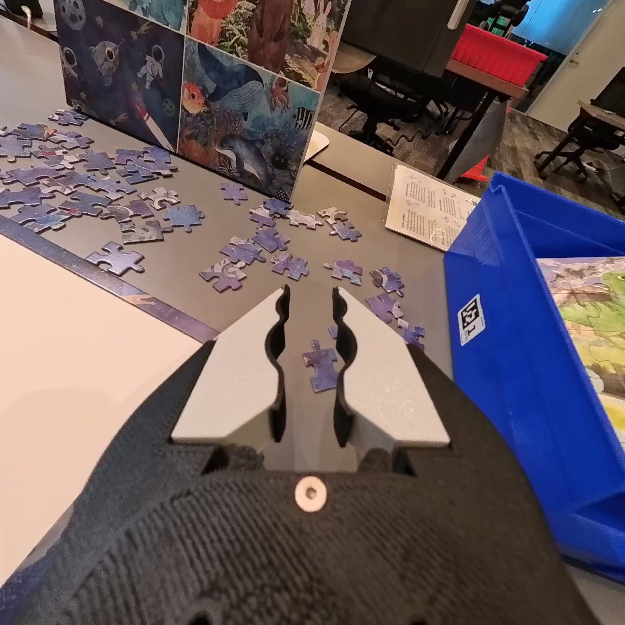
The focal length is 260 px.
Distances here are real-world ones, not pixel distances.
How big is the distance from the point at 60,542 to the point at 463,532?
16.8 cm

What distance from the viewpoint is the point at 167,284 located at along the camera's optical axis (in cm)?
21.4

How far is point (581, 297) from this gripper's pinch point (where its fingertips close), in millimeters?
272

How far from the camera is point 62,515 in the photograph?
0.124 m

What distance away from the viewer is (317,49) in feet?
0.811

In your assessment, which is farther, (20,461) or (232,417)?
(20,461)

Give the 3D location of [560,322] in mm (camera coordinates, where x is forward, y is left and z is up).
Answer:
(140, -132, -5)

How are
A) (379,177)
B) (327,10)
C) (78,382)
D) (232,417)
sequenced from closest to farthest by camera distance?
(232,417) < (78,382) < (327,10) < (379,177)

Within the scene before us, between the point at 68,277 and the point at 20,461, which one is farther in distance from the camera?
the point at 68,277

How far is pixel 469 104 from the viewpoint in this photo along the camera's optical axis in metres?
1.255

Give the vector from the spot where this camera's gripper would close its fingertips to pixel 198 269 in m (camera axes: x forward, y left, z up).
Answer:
(0.079, 0.101, 0.024)

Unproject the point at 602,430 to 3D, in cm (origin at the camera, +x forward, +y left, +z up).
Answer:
(10.6, -11.7, -4.7)

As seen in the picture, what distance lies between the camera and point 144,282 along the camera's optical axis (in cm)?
21.1

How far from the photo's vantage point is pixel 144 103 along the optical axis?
0.996ft

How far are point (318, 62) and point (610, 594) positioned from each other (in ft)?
1.505

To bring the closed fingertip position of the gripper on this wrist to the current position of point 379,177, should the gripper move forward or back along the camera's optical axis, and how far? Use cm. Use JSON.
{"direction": "forward", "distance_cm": 27.8}

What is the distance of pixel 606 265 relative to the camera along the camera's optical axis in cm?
26.7

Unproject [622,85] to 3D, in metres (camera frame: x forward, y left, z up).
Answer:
(2.997, -3.541, 2.595)

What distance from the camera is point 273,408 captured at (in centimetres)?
7.0

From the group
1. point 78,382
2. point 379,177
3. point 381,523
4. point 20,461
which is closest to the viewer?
point 381,523

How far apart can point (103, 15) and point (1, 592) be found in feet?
1.520

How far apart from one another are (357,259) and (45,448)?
11.00 inches

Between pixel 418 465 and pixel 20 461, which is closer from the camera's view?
pixel 418 465

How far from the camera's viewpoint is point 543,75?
15.438ft

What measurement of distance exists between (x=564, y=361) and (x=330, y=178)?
35.4cm

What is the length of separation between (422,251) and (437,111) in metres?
4.613

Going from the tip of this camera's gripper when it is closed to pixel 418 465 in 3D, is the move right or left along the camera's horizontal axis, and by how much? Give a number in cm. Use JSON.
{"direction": "right", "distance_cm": 2.3}
